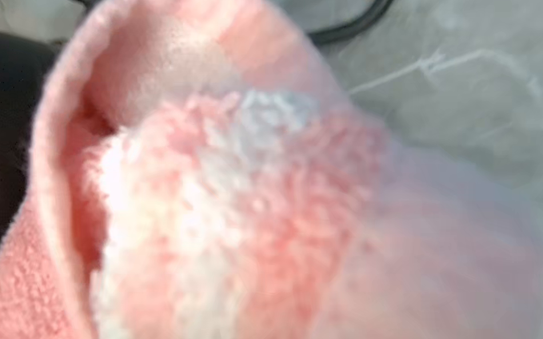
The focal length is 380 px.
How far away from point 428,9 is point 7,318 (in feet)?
0.597

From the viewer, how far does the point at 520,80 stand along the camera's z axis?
0.155 metres

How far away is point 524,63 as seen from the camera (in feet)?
0.504

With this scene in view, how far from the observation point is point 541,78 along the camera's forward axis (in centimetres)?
15.2

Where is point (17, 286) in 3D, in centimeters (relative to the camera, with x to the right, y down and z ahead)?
(-7.0, 2.9, 10.0)

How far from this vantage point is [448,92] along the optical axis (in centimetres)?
16.4

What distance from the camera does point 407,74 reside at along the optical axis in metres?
0.169

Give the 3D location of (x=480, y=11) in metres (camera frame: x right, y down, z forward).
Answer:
(0.081, -0.059, 0.158)

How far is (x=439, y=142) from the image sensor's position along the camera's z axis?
16.6cm

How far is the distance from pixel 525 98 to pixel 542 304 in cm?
6.8

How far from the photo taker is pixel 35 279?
98 mm

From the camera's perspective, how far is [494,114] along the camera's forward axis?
0.158 metres

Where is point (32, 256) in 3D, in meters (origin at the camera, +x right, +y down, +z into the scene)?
(-0.065, 0.022, 0.099)

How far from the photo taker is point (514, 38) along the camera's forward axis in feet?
0.507
